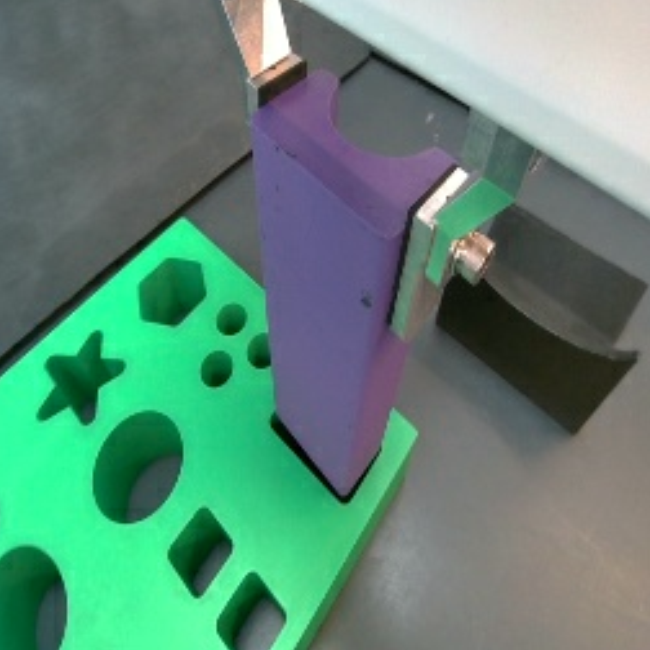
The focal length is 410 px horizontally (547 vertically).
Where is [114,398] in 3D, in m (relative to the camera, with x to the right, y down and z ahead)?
(-0.135, 0.035, 0.254)

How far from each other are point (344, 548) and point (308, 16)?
1.429 ft

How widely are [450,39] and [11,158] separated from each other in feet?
1.240

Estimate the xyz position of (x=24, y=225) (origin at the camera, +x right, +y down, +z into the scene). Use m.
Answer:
(-0.249, -0.062, 0.325)

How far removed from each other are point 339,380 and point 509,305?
173mm

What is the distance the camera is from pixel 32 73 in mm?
327

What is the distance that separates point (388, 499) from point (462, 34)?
0.218 meters

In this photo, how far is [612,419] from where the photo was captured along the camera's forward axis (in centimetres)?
30.1

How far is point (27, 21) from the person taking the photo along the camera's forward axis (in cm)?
32.4

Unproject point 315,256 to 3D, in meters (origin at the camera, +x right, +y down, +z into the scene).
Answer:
(-0.003, -0.017, 0.135)

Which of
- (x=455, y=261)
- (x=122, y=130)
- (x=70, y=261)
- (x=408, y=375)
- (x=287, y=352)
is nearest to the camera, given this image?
(x=455, y=261)

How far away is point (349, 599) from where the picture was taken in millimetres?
246

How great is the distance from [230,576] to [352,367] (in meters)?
0.118

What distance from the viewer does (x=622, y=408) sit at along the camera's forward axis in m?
0.305

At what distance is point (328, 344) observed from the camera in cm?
15.5

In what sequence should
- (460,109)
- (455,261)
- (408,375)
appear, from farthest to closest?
(460,109) > (408,375) > (455,261)

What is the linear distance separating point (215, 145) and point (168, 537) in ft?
1.025

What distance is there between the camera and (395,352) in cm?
16.0

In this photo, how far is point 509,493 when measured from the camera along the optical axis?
0.276 meters

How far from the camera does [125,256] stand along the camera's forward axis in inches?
14.84

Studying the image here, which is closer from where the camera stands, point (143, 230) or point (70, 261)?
point (70, 261)

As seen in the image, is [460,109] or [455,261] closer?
[455,261]
